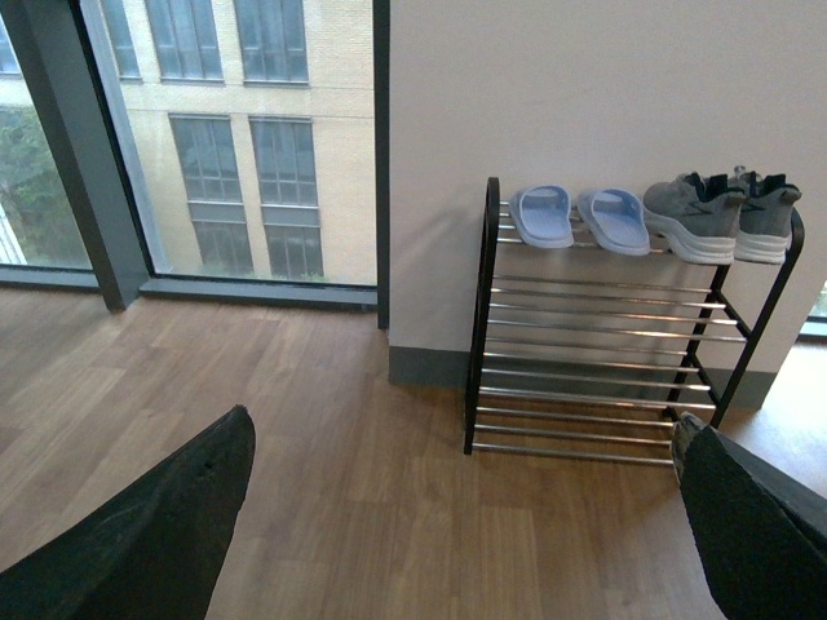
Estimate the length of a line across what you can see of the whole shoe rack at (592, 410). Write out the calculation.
True size ≈ 55.8 cm
Edges: (475, 314), (757, 344)
Apparent size = √((757 − 475)² + (344 − 314)²) = 284 px
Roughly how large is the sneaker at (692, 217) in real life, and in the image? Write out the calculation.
True size ≈ 15.8 cm
Edges: (644, 213), (738, 221)
Apparent size = √((738 − 644)² + (221 − 213)²) = 94 px
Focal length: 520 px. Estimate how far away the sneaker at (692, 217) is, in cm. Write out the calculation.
Distance from the camera = focal length × true size / apparent size = 520 × 15.8 / 94 = 87.4 cm
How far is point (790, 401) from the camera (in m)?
1.204
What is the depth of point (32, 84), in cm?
135.0
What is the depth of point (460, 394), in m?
1.219
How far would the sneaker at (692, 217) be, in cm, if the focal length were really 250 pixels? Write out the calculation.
Distance from the camera = focal length × true size / apparent size = 250 × 15.8 / 94 = 42.0 cm
